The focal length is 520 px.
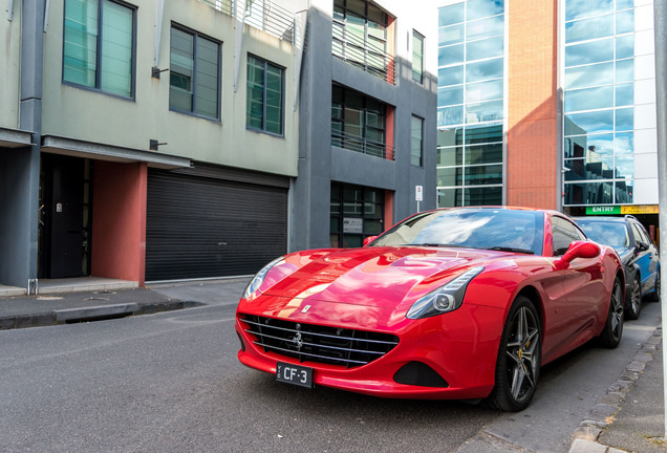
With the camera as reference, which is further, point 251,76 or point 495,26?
point 495,26

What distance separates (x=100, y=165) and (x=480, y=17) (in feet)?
91.0

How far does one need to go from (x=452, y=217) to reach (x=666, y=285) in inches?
84.4

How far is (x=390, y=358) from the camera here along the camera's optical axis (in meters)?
2.99

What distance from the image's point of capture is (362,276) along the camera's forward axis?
3502 millimetres

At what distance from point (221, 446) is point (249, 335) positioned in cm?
84

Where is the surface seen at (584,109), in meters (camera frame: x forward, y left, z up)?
(29.66, -14.38, 6.70)

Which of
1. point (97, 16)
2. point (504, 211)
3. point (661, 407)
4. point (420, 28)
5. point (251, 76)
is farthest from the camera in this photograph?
point (420, 28)

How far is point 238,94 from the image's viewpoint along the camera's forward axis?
13.6 meters

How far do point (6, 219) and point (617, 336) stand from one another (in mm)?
10422

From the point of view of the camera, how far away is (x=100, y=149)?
988cm

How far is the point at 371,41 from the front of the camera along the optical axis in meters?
19.3

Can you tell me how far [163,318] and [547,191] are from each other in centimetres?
2785

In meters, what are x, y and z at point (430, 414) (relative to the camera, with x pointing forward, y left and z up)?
(3.43, -0.64, -1.25)

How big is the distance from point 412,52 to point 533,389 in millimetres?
19477

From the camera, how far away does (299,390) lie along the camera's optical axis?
3.81 m

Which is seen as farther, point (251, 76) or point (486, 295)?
point (251, 76)

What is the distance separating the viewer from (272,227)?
1510 centimetres

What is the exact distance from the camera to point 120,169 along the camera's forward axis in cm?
1159

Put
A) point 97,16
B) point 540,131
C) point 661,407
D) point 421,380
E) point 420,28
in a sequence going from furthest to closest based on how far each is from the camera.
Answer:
point 540,131
point 420,28
point 97,16
point 661,407
point 421,380

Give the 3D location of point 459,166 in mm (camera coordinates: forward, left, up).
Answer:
(33188, -8097, 3864)

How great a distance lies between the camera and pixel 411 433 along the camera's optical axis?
3111mm

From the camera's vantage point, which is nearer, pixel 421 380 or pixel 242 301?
pixel 421 380
